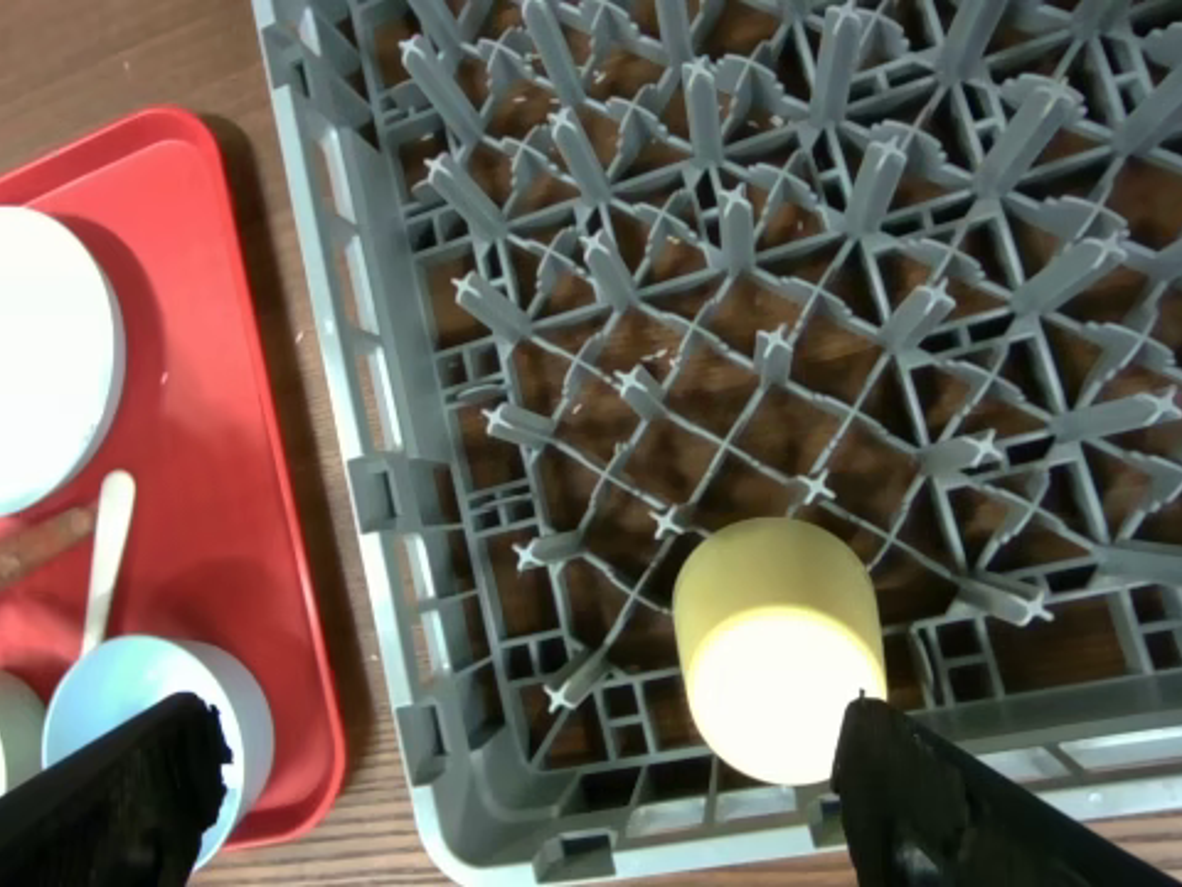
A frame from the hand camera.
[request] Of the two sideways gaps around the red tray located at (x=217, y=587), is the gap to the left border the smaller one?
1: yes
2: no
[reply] 1
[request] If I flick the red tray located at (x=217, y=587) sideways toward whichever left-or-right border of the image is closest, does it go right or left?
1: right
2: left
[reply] 2
